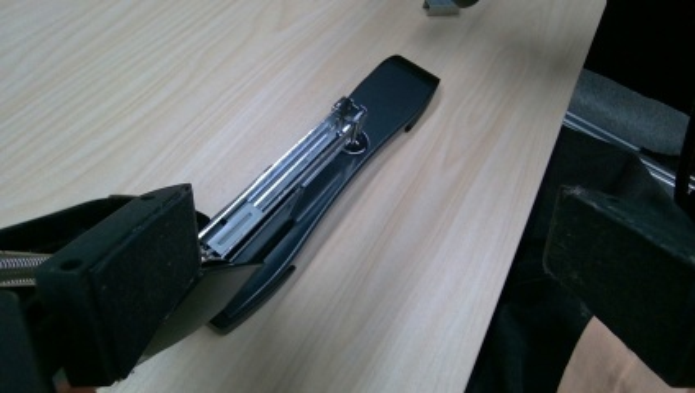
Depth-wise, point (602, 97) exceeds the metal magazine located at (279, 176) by 1071 mm.
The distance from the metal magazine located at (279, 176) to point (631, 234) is 147 mm.
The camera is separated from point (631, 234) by 69 mm.
